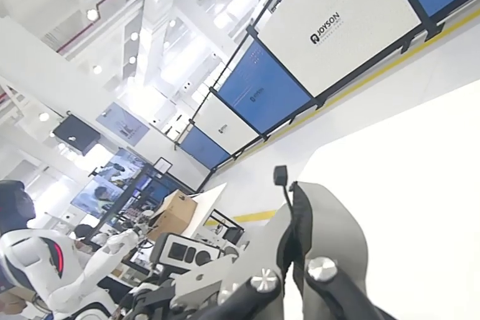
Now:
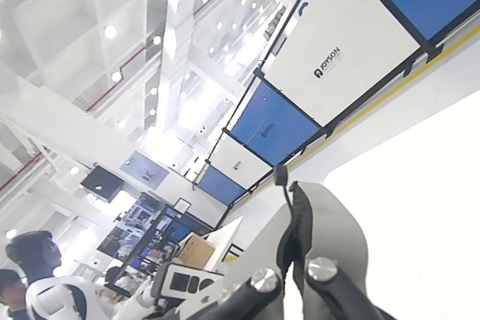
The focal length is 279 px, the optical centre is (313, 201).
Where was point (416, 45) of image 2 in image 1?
[417, 21]
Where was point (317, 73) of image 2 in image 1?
[313, 38]
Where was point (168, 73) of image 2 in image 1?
[151, 17]
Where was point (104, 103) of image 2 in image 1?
[78, 44]
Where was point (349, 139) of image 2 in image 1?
[341, 113]
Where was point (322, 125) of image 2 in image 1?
[314, 95]
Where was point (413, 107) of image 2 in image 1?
[406, 86]
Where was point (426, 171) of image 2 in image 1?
[412, 160]
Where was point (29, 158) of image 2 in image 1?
out of view
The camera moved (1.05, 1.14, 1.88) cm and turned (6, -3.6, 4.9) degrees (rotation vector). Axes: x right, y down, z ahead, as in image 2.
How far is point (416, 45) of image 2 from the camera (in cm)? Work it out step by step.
In image 1: (417, 21)
Lens distortion: small
Corrected for the turn = (417, 21) rotated by (-6, 3.6, -4.9) degrees = (416, 48)
Shift in y = 48 - 45 = 3 px, too small to triangulate
Depth ≈ 226.2 cm
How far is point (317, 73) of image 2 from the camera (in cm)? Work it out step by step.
In image 1: (313, 38)
Lens distortion: small
Corrected for the turn = (313, 38) rotated by (-6, 3.6, -4.9) degrees = (318, 75)
Shift in y = 75 - 73 = 2 px, too small to triangulate
Depth ≈ 278.0 cm
